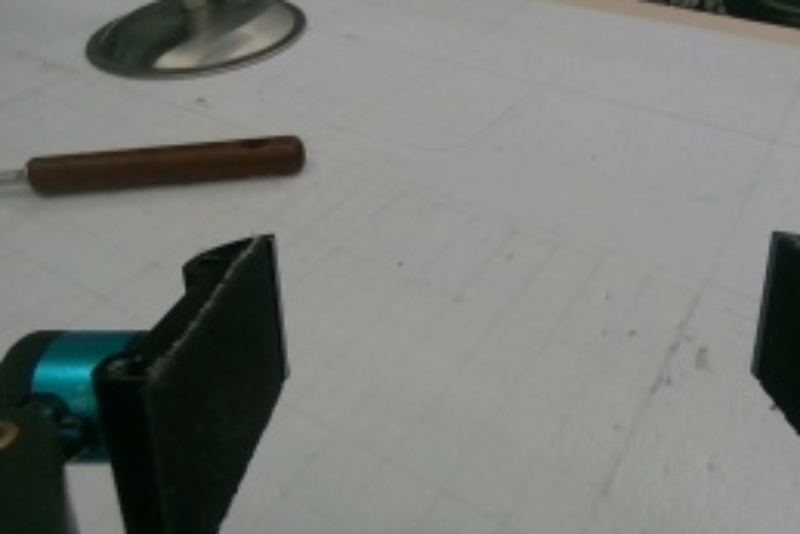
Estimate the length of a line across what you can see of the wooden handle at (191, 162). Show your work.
True size ≈ 12.4 cm
Edge pixels: (29, 177), (303, 153)
Apparent size = √((303 − 29)² + (177 − 153)²) = 275 px
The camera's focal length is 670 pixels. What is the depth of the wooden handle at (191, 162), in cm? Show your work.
Depth = focal length × true size ÷ apparent size = 670 × 12.4 ÷ 275 = 30.2 cm
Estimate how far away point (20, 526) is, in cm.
4.9
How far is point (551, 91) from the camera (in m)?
0.386
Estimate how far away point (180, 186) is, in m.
0.317
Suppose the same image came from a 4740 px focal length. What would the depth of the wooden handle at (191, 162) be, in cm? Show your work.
Depth = focal length × true size ÷ apparent size = 4740 × 12.4 ÷ 275 = 213.7 cm
